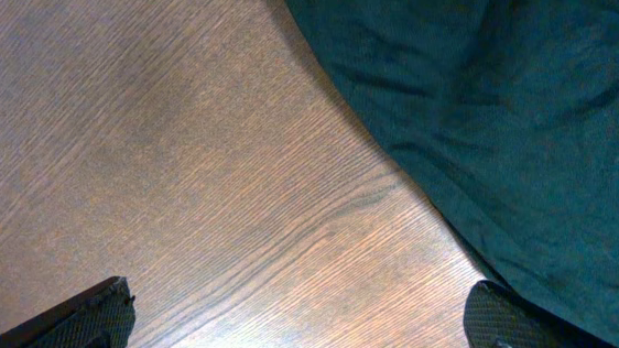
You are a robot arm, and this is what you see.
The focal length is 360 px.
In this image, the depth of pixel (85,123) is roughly 275 mm.
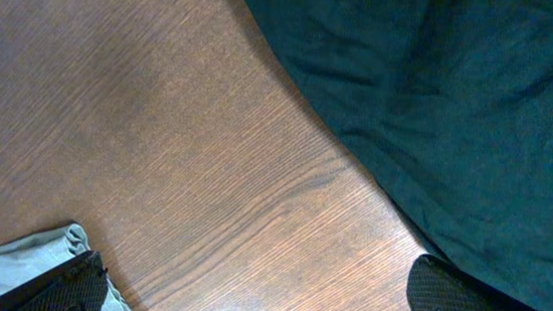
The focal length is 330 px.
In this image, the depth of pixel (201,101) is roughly 261 mm.
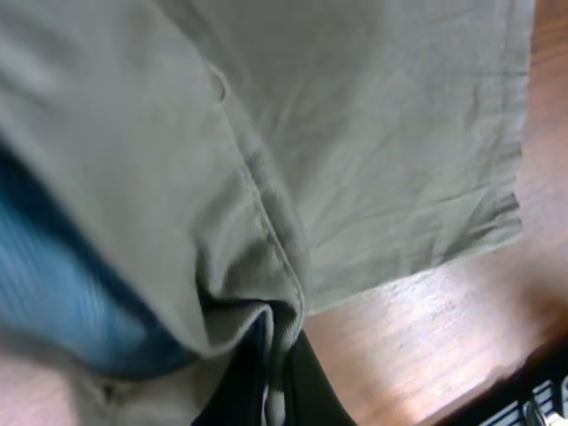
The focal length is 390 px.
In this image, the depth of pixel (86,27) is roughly 201 mm.
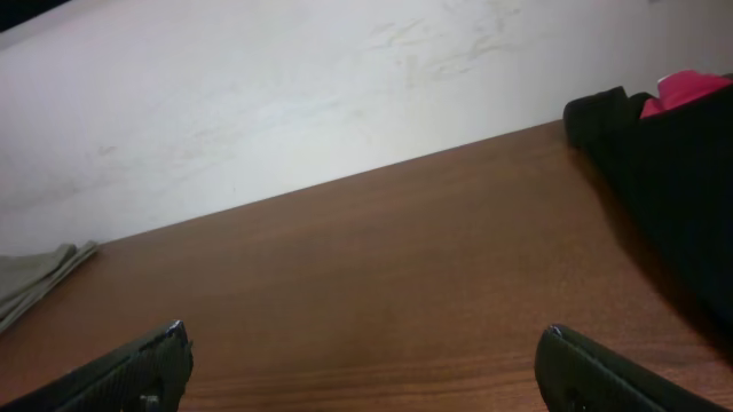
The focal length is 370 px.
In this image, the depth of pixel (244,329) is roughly 387 mm.
